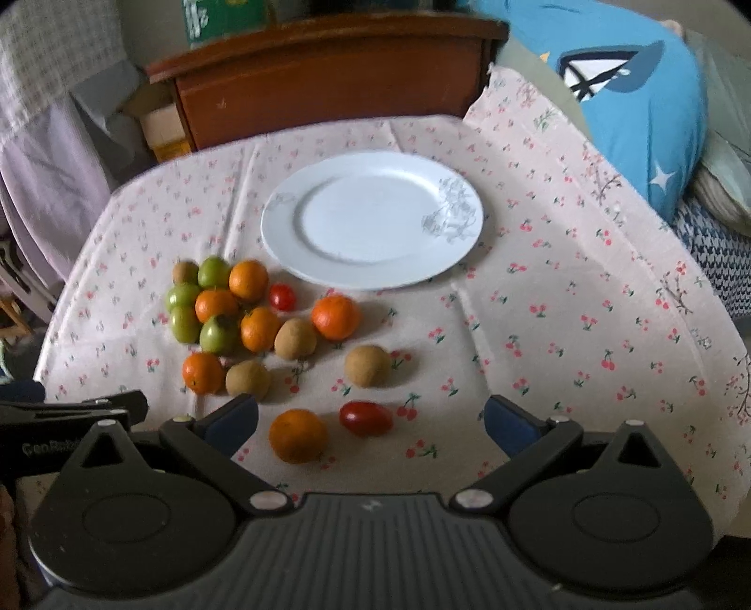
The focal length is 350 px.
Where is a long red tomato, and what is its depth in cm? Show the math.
Location: (366, 419)
Opposite edges: (339, 419), (392, 419)
Apparent size = 392 - 339 = 53 px
True size ≈ 3.0 cm
Distance = focal length × true size / apparent size = 350 × 3.0 / 53 = 19.8 cm
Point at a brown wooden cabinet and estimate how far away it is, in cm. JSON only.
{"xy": [329, 75], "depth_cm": 38.4}
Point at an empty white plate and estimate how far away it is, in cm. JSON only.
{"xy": [371, 218], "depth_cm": 31.4}
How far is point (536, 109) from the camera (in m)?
0.313
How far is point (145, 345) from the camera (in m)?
0.248
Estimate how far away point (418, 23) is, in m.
0.320
